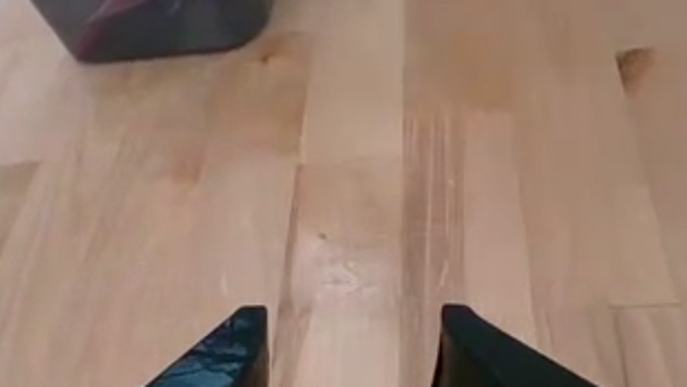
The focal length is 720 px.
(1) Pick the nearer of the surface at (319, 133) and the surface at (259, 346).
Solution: surface at (259, 346)
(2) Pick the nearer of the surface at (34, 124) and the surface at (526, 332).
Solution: surface at (526, 332)
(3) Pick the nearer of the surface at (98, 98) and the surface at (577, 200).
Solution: surface at (577, 200)
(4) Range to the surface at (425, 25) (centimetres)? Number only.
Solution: 37.6
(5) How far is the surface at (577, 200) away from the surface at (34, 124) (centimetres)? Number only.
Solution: 28.1
